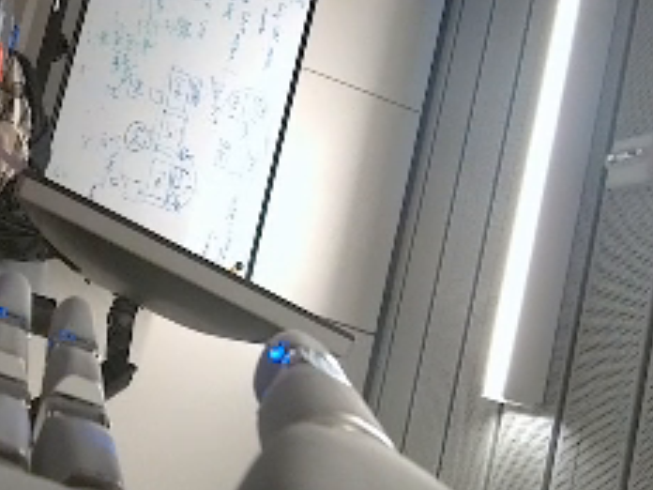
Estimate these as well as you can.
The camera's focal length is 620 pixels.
### Give the depth of the spot at 356,268 relative to the camera. [feet]
8.8 feet

### In this photo, does the spot at 68,102 lie less than 2.8 feet from the point the shot was taken from? Reply YES or NO.
NO

### Of the spot at 493,395 and the spot at 398,23, which lies nearer to the camera?
the spot at 493,395

